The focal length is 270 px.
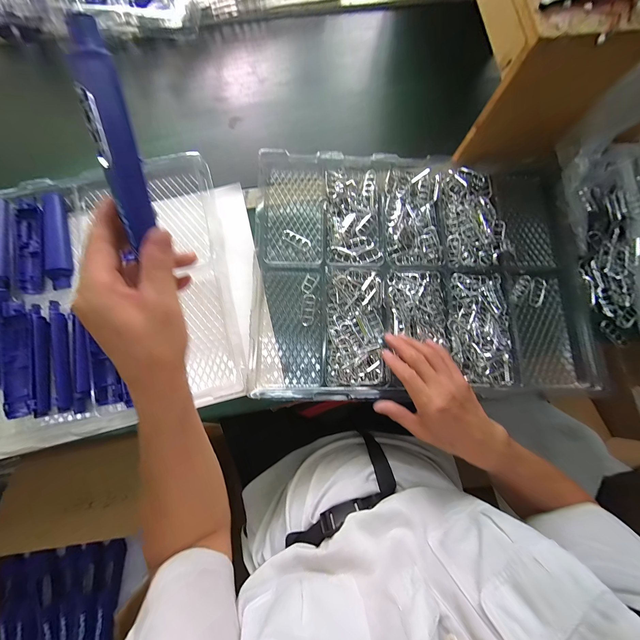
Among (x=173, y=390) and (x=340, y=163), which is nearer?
(x=173, y=390)

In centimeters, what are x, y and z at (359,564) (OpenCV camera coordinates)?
(4.4, 27.4, 30.1)

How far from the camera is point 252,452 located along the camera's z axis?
0.597 meters

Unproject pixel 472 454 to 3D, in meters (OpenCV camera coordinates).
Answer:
(0.185, 0.164, 0.326)

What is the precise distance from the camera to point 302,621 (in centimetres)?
23.7

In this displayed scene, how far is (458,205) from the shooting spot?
1.541ft

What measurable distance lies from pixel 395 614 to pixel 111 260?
0.392 meters

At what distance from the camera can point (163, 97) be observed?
63.4 cm

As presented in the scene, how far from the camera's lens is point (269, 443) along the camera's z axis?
0.616 m

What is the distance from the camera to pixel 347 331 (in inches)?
16.97

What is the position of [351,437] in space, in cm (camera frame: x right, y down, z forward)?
(6.1, 22.8, 52.0)

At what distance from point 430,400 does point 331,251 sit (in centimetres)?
28.4

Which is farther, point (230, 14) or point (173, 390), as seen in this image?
point (230, 14)

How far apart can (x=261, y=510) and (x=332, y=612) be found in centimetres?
28.5

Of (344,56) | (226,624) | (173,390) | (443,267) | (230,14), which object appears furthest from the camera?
(344,56)

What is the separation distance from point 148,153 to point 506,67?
762 mm

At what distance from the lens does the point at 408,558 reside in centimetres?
28.1

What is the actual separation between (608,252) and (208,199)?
685 millimetres

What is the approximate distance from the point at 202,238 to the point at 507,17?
53.8 centimetres

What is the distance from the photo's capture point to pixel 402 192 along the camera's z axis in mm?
484

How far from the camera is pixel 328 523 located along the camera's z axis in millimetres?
359

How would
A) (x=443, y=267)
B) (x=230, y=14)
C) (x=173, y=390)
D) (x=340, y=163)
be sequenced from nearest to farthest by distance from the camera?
(x=173, y=390)
(x=443, y=267)
(x=340, y=163)
(x=230, y=14)

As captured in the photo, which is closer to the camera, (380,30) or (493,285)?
(493,285)
